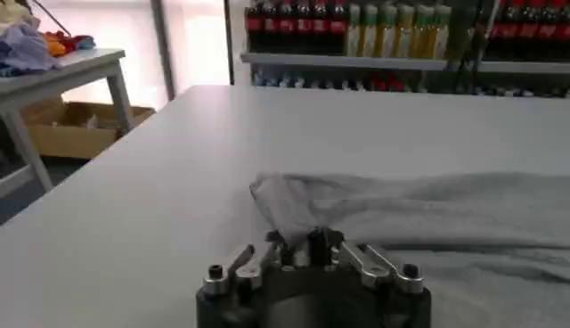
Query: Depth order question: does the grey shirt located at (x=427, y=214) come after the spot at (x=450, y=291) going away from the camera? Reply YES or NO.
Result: YES.
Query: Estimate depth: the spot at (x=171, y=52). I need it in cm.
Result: Estimated at 194.2 cm.
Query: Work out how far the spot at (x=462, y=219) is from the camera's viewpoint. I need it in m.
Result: Maybe 0.245 m.
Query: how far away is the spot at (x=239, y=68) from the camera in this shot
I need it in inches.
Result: Maybe 50.6 in.
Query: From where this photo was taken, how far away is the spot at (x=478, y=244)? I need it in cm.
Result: I'd say 22.4 cm.
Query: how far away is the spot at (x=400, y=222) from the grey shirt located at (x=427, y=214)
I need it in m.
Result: The distance is about 0.035 m.
